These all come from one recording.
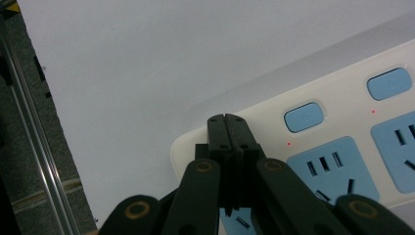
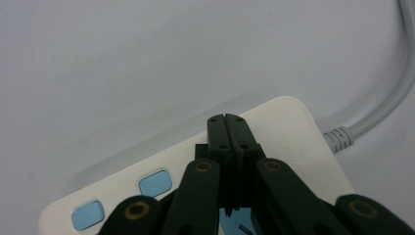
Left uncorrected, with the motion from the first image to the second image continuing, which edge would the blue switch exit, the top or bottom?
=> bottom
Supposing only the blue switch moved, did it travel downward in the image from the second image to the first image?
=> no
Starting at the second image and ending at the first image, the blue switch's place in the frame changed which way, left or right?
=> right
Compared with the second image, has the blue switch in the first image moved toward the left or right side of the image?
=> right
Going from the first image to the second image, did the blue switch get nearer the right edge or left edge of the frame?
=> left edge
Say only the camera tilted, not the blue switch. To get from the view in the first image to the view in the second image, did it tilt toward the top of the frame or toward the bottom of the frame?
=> toward the top of the frame
